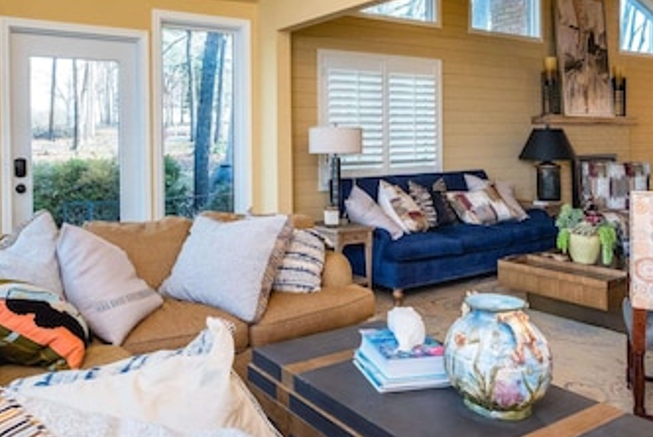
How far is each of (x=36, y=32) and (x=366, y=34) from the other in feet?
9.44

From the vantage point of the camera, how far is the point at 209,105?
15.5ft

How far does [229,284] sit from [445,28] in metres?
4.38

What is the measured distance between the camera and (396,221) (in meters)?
4.96

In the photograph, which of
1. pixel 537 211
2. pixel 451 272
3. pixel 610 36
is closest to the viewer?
pixel 451 272

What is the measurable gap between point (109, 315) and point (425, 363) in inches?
50.0

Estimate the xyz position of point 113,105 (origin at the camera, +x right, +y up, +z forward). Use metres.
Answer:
(-1.56, 0.83, 4.28)

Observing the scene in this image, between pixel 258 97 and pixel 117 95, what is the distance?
1.13 m

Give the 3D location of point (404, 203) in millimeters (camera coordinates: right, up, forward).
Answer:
(636, 138, 5128)

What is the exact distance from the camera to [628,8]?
314 inches

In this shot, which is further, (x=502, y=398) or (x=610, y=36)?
(x=610, y=36)

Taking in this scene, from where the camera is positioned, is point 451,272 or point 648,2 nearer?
point 451,272

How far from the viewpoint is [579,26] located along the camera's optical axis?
23.6 ft

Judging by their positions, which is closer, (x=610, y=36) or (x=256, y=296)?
(x=256, y=296)

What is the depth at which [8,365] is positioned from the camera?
199cm

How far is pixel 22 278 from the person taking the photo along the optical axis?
89.1 inches

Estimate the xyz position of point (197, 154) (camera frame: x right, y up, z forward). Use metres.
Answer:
(-1.03, 0.51, 4.73)

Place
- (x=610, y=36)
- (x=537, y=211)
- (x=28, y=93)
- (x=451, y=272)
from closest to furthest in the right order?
(x=28, y=93) → (x=451, y=272) → (x=537, y=211) → (x=610, y=36)

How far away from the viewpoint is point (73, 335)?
2.14 meters

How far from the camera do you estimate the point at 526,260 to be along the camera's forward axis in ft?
14.1

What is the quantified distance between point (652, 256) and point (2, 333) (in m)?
2.49

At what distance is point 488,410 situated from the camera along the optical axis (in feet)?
5.25

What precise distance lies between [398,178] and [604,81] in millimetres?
3587
